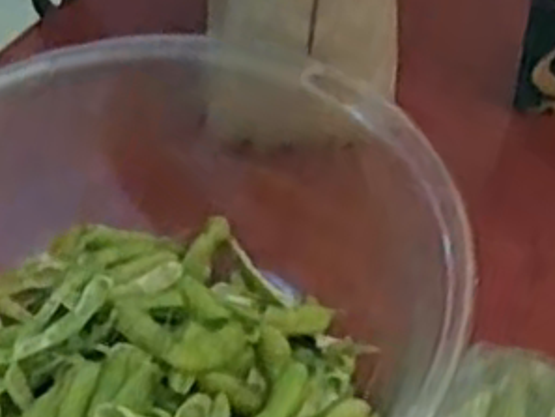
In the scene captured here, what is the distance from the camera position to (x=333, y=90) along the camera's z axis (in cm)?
47.1

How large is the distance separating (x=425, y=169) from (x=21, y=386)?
0.582ft

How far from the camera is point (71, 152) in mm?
495

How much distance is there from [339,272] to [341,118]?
0.218ft

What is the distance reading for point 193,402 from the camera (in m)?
0.394

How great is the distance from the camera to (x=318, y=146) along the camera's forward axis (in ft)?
1.567

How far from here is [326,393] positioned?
0.415 meters

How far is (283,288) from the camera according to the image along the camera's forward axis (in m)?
0.487

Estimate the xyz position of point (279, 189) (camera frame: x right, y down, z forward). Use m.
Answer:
(0.001, -0.008, 0.497)

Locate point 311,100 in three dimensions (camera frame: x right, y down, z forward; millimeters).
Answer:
(14, -45, 472)

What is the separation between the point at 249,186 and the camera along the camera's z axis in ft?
1.656

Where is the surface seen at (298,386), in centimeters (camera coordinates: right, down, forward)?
(0.7, 6.4, 40.1)

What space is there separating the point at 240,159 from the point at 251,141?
1.2 cm

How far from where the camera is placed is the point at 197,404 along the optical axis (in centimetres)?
39.3

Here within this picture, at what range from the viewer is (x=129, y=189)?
512 mm
